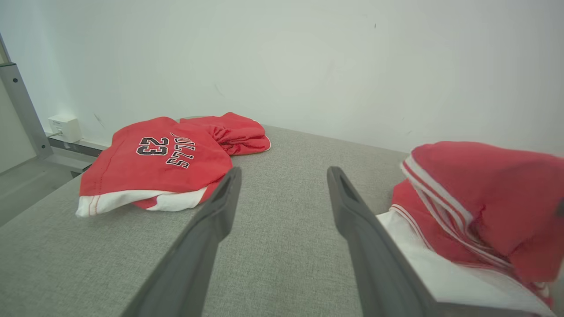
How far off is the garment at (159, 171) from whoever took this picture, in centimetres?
About 23.3 centimetres
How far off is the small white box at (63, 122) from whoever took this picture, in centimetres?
About 71.4 centimetres
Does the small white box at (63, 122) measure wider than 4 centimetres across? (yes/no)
Yes
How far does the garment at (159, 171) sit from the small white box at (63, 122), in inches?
About 32.4 inches
